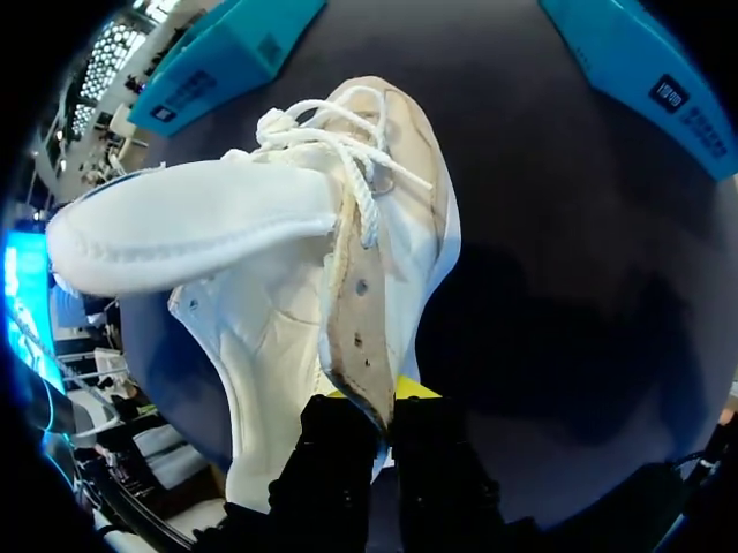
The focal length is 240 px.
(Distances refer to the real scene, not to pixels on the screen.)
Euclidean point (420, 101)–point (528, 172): 11.8 cm
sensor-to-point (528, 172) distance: 15.9 cm
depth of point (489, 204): 16.9 cm
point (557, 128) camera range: 14.9 cm
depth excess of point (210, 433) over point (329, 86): 5.4 cm
